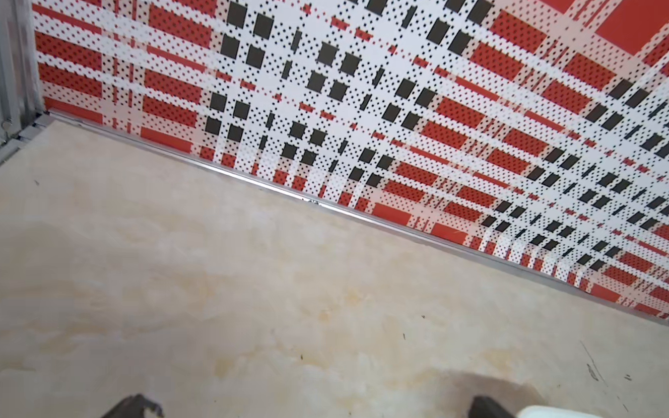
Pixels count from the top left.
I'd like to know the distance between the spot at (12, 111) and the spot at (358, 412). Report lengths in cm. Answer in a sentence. I'd say 50.3 centimetres.
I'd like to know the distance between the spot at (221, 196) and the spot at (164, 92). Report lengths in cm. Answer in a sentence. I'd say 14.4 centimetres.
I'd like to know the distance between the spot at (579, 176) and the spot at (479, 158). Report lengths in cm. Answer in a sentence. I'd say 15.9 centimetres.
